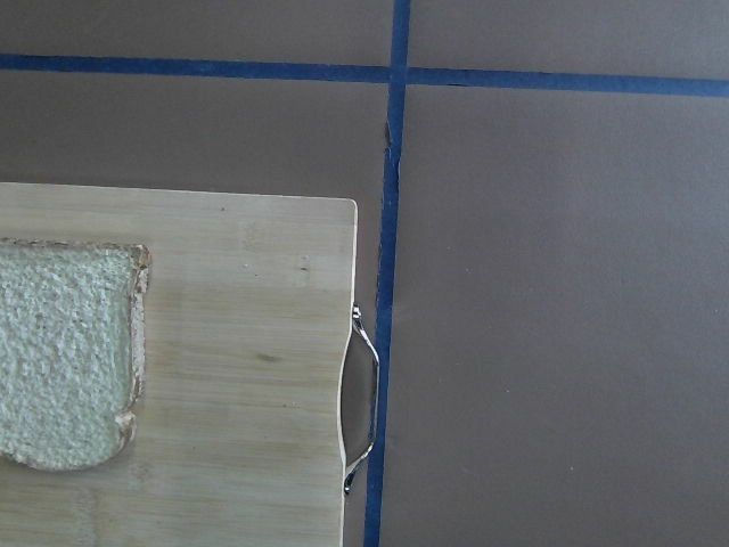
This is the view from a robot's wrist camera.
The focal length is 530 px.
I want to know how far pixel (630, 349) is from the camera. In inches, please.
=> Approx. 13in
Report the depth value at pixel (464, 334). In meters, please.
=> Approx. 0.33m
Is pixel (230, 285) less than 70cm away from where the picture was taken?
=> Yes
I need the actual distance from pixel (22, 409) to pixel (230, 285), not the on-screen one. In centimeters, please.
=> Approx. 15cm
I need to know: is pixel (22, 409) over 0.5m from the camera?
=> No
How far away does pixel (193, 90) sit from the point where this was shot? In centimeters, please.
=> Approx. 33cm
